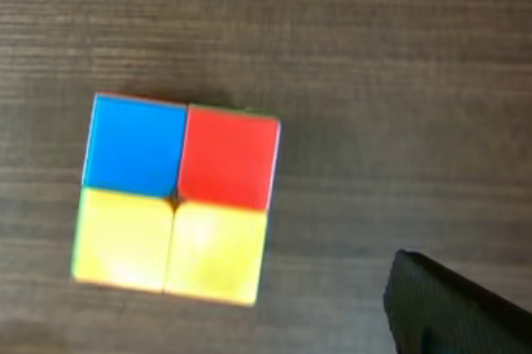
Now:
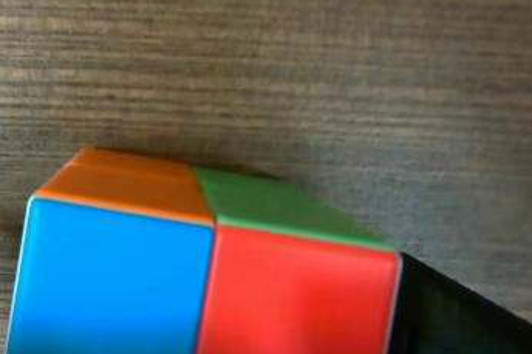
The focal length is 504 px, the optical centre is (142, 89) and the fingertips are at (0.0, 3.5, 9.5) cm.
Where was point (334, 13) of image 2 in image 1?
[269, 10]
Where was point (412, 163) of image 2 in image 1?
[320, 103]
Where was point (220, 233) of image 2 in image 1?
[189, 111]
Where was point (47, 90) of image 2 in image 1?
[90, 61]
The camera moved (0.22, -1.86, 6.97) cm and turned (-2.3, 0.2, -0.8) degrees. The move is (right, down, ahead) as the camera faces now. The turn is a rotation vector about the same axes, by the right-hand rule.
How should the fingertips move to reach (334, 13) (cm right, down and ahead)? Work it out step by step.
In image 1: (269, 10)
Lens distortion: small
Without the rotation = (269, 10) rotated by (2.3, -0.2, 0.8) degrees = (269, -9)
Shift in x = 269 - 334 = -65 px
Pixels from centre = 269 - 142 = 127 px
Depth = (focal length * move right - pixels from centre * move ahead) / shift = (504 * 0.22 - 127 * 6.97) / (-65) = (110.88 - 885.19) / (-65) = -774.31 / (-65) = 11.9 cm
Right of the camera = (x - centre x) * depth / focal length = (334 - 142) * 11.9 / 504 = 4.5 cm
Down from the camera = (y - centre y) * depth / focal length = (13 - 89) * 11.9 / 504 = -1.8 cm
From the fingertips = (right, down, depth) - fingertips = (4.5, -1.8, 11.9) - (0.0, 3.5, 9.5) = (4.5, -5.3, 2.4) cm
Between the fingers? no
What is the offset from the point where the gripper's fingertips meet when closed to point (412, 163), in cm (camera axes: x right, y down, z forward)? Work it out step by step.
In image 1: (320, 103)
Lens distortion: small
Without the rotation = (320, 103) rotated by (2.3, -0.2, 0.8) degrees = (318, 85)
Shift in x = 318 - 412 = -94 px
Pixels from centre = 318 - 142 = 176 px
Depth = (focal length * move right - pixels from centre * move ahead) / shift = (504 * 0.22 - 176 * 6.97) / (-94) = (110.88 - 1226.72) / (-94) = -1115.84 / (-94) = 11.9 cm
Right of the camera = (x - centre x) * depth / focal length = (412 - 142) * 11.9 / 504 = 6.4 cm
Down from the camera = (y - centre y) * depth / focal length = (163 - 89) * 11.9 / 504 = 1.7 cm
From the fingertips = (right, down, depth) - fingertips = (6.4, 1.7, 11.9) - (0.0, 3.5, 9.5) = (6.4, -1.8, 2.4) cm
Between the fingers? no
